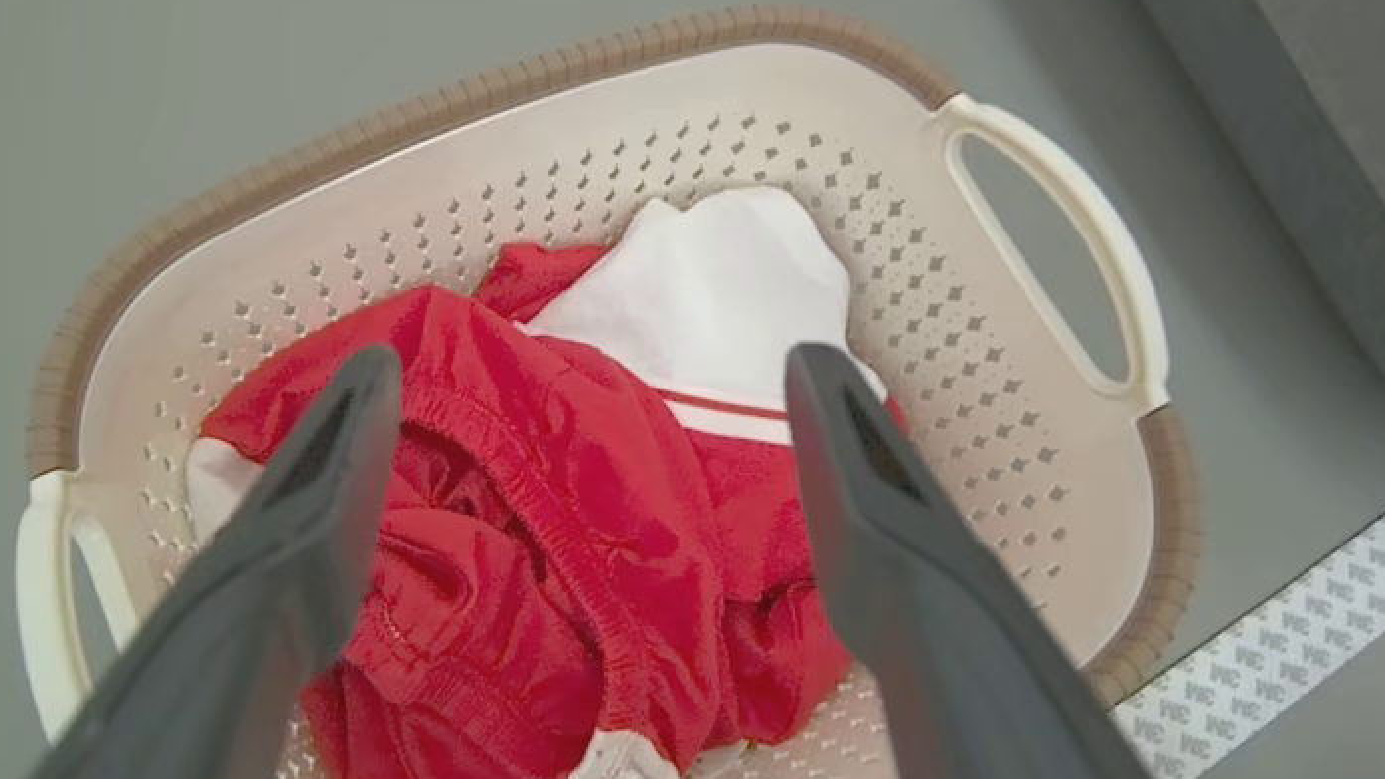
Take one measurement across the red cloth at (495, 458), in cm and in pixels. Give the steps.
True size ≈ 16.5 cm
Edge pixels: (425, 288), (608, 732)
Size in pixels = √((608 - 425)² + (732 - 288)²) = 480 px
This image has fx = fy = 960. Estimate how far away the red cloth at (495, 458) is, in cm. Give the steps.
Depth = focal length · true size / size in pixels = 960 · 16.5 / 480 = 33.0 cm
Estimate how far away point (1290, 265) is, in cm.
49.3
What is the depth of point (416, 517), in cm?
28.9
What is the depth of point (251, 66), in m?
0.45
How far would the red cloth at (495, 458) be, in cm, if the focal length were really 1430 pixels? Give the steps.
Depth = focal length · true size / size in pixels = 1430 · 16.5 / 480 = 49.2 cm
